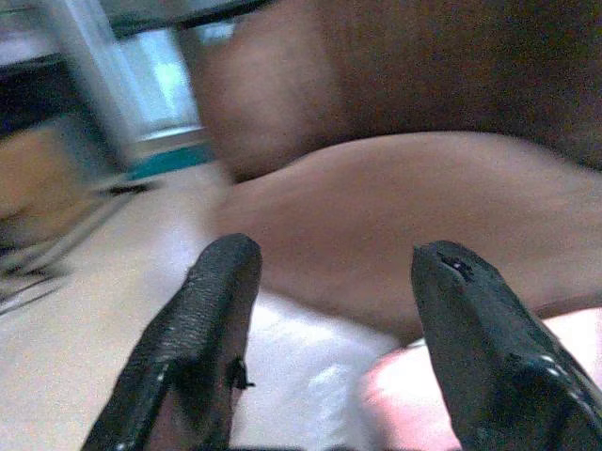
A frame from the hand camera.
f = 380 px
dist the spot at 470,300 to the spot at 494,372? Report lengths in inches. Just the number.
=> 0.5
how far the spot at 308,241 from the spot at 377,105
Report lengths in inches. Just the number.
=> 17.3
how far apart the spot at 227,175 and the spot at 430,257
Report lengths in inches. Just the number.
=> 32.4
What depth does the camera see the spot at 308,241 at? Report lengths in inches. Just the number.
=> 22.9
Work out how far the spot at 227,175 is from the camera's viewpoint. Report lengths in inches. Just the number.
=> 34.4
